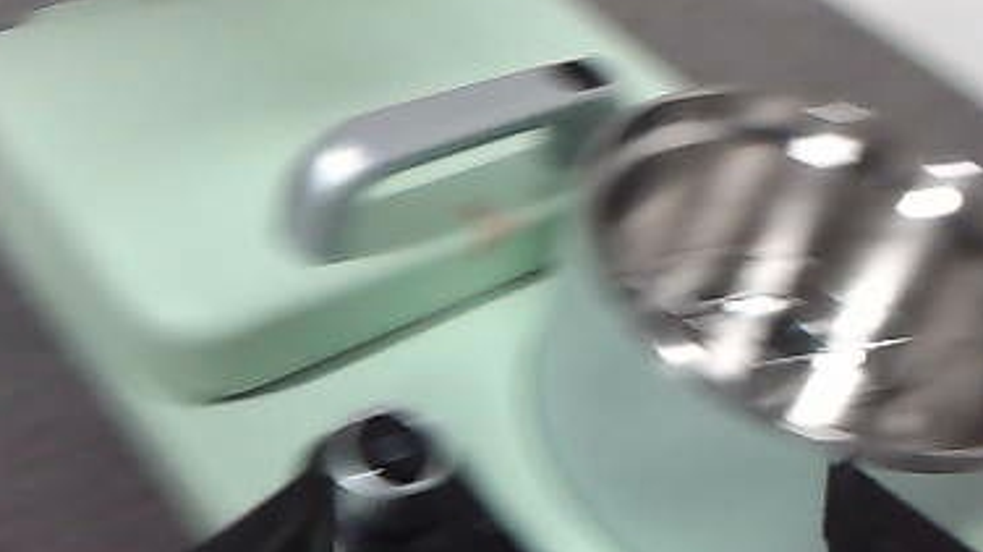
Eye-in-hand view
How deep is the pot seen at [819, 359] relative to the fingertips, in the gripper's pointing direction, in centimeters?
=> 26.1 cm.
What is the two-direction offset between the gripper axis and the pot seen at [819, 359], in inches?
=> 3.3 in right, then 4.7 in down.
